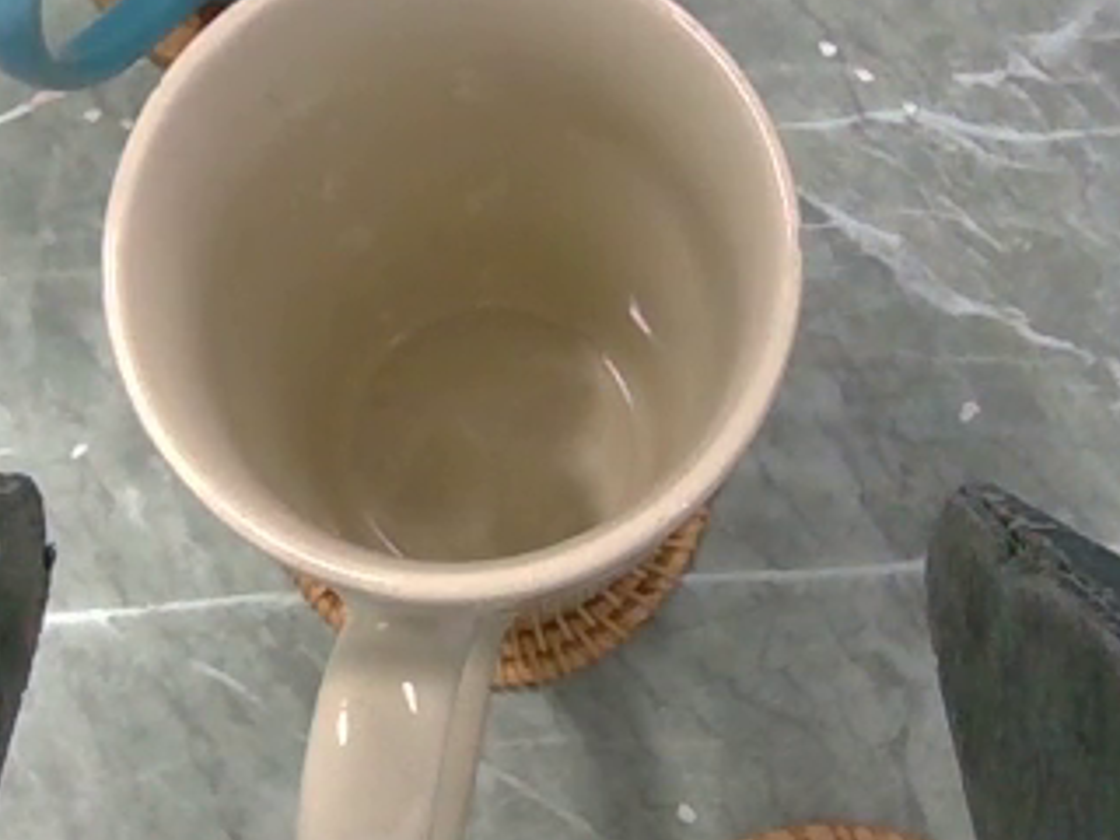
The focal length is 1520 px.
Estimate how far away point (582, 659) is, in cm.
32.4
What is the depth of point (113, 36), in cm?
29.9
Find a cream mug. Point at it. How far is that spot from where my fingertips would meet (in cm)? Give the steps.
Where the fingertips would meet: at (483, 520), depth: about 14.9 cm
Cream mug: at (449, 253), depth: about 29.3 cm
Ahead = object depth - fingertip depth = 29.3 - 14.9 = 14.4 cm
Right of the fingertips: about -1.2 cm
Down from the fingertips: about -3.3 cm
Total distance = sqrt(ahead^2 + right^2 + down^2) = sqrt(14.4^2 + (-1.2)^2 + (-3.3)^2) = 14.8 cm
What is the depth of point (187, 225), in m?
0.212
